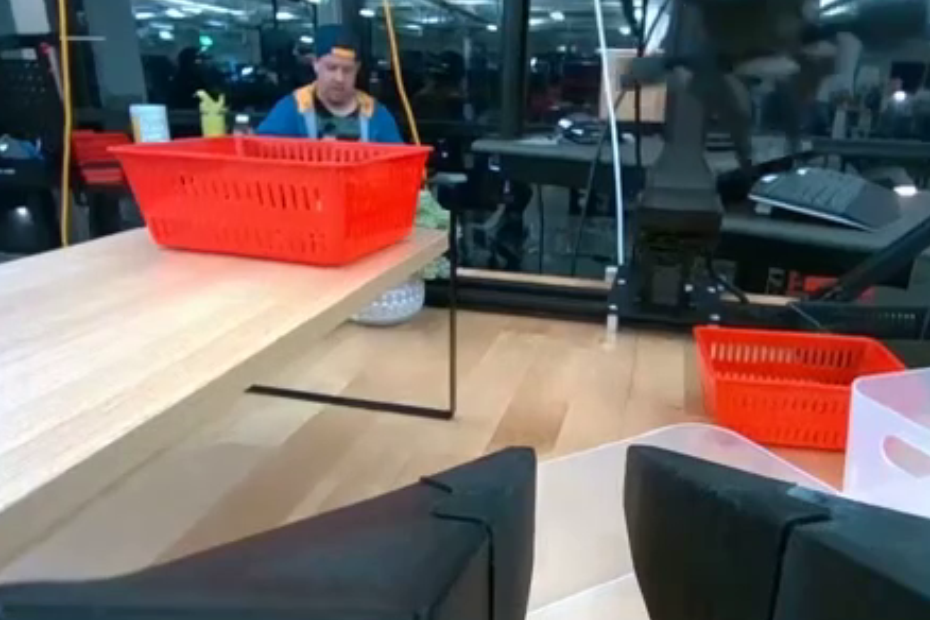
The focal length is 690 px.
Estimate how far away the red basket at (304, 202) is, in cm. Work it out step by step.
True size ~ 16.3 cm
Edges: (134, 191), (414, 208)
Size in pixels = sqrt((414 - 134)**2 + (208 - 191)**2) = 281 px
Depth = focal length * true size / size in pixels = 690 * 16.3 / 281 = 40.0 cm
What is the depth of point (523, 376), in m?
0.642
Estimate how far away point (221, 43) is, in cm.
293.8
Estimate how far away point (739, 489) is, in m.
0.075
